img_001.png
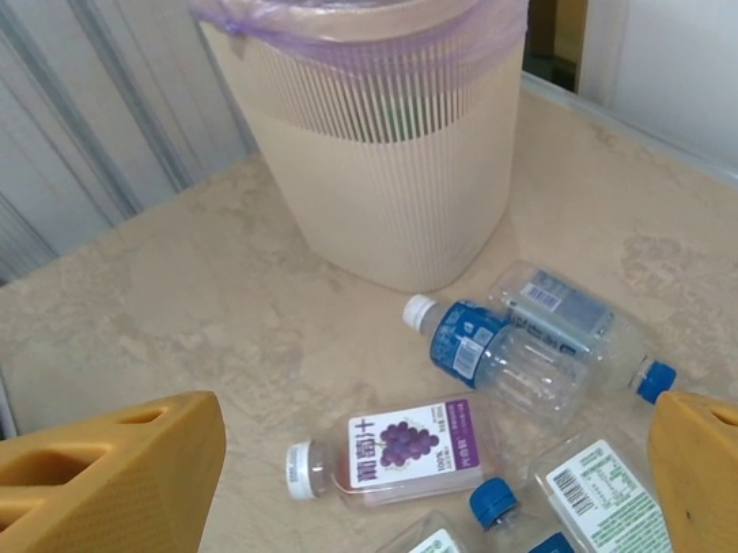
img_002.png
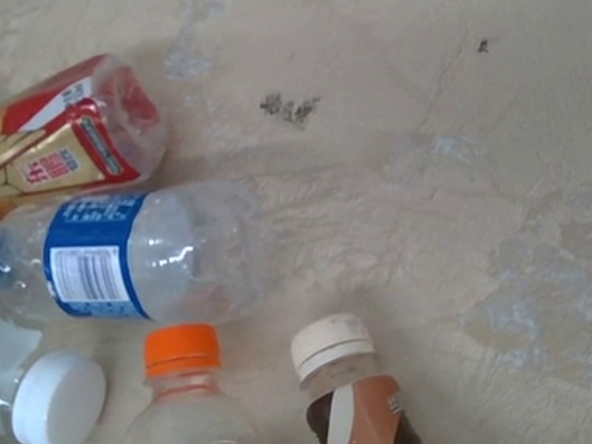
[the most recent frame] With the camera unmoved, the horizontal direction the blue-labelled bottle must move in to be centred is right.
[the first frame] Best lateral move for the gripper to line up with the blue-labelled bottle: right.
